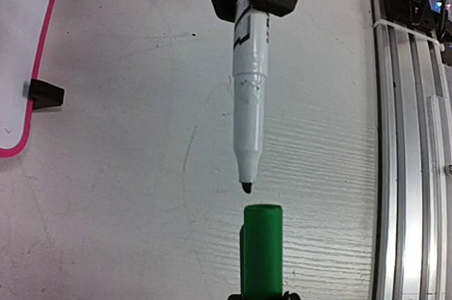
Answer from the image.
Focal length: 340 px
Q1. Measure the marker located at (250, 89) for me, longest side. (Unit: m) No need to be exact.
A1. approx. 0.05 metres

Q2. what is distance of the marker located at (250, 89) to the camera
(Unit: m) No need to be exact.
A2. approx. 0.09 metres

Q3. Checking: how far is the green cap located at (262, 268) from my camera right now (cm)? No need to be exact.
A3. approx. 9 centimetres

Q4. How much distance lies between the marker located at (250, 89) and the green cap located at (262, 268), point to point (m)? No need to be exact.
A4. approx. 0.05 metres

